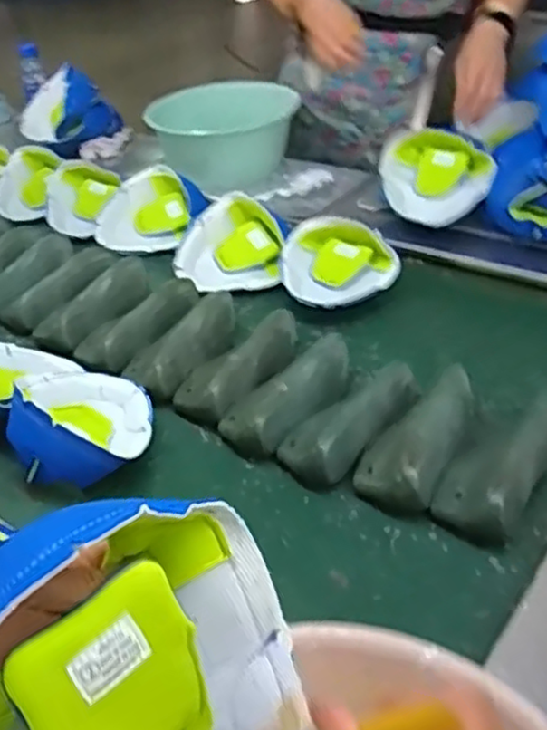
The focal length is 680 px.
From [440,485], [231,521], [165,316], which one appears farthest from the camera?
[165,316]

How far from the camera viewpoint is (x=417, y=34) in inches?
56.36

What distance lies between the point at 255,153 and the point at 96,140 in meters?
0.45

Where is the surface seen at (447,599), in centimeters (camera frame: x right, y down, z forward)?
(16.4, 22.5, 65.9)

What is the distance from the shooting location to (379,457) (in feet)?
2.59

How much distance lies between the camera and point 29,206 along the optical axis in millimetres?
1460

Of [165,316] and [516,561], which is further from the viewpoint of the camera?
[165,316]

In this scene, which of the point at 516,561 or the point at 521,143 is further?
the point at 521,143

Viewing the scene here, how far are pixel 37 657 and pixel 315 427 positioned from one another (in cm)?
59.9

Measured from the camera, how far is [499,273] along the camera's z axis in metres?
1.16

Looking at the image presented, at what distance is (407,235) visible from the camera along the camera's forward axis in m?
1.28

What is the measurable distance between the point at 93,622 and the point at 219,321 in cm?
76.2

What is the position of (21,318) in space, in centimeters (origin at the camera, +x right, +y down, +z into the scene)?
(-40.4, -7.4, 106.2)

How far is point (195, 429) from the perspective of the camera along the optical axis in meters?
0.88

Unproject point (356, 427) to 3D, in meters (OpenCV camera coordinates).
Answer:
(0.092, 0.075, 0.804)

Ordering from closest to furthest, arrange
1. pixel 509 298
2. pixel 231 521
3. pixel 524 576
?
pixel 231 521, pixel 524 576, pixel 509 298

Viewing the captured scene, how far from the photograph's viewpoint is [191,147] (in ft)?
4.70

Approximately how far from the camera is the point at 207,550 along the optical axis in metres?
0.33

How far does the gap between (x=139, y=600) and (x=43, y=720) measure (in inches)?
2.34

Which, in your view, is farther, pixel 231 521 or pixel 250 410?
pixel 250 410

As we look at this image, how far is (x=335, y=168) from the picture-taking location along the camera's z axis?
1578mm

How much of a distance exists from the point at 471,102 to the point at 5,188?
93.9 cm

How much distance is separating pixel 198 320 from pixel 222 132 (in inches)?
23.94
